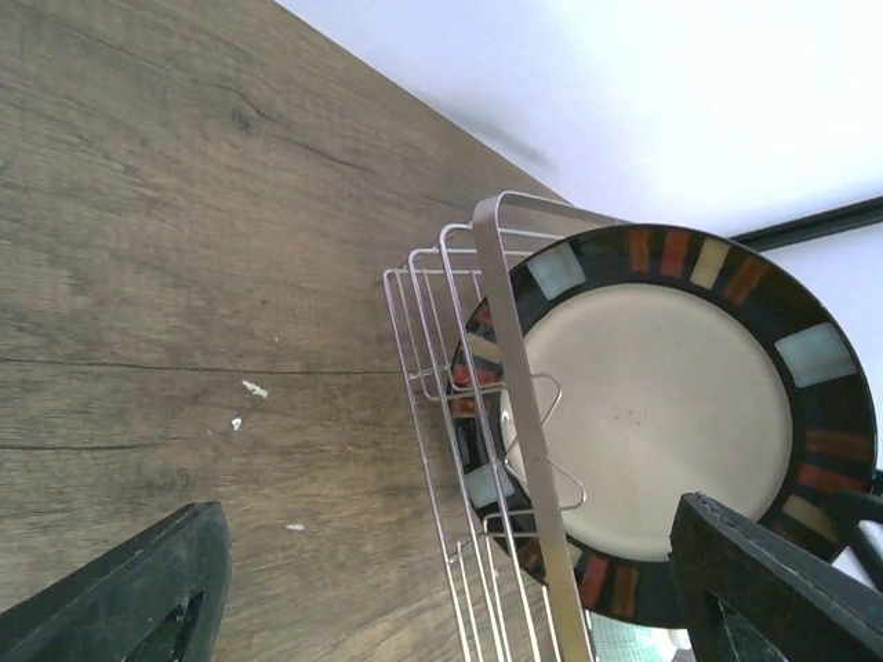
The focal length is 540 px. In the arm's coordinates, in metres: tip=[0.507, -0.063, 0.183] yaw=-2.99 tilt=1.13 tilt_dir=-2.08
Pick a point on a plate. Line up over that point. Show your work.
Plate: pixel (709, 378)
Spot straight below the gripper: (78, 536)
Offset right in the image ≈ 0.237 m
Offset up in the image ≈ 0.079 m
Image right, in the arm's axes = (cos(yaw), sin(yaw)) = (cos(-2.99), sin(-2.99)) = (-0.989, -0.151)
Image up, in the arm's axes = (-sin(yaw), cos(yaw)) = (0.151, -0.989)
Move = offset right × image right + offset up × image up = 0.237 × (-0.989, -0.151) + 0.079 × (0.151, -0.989) = (-0.222, -0.114) m
New position = tip + move = (0.507, -0.063) + (-0.222, -0.114) = (0.285, -0.177) m
Distance to move = √((-0.222)² + (-0.114)²) = 0.250 m
Lined up already (within 0.02 m)? 0.250 ≥ 0.02, so no
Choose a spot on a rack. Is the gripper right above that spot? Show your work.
Rack: pixel (511, 619)
Spot straight below the gripper: (78, 536)
Offset right in the image ≈ 0.293 m
Offset up in the image ≈ -0.059 m
Image right, in the arm's axes = (cos(yaw), sin(yaw)) = (cos(-2.99), sin(-2.99)) = (-0.989, -0.151)
Image up, in the arm's axes = (-sin(yaw), cos(yaw)) = (0.151, -0.989)
Move = offset right × image right + offset up × image up = 0.293 × (-0.989, -0.151) + (-0.059) × (0.151, -0.989) = (-0.299, 0.014) m
New position = tip + move = (0.507, -0.063) + (-0.299, 0.014) = (0.208, -0.049) m
Distance to move = √((-0.299)² + 0.014²) = 0.299 m
Lined up (within 0.02 m)? 0.299 ≥ 0.02, so no
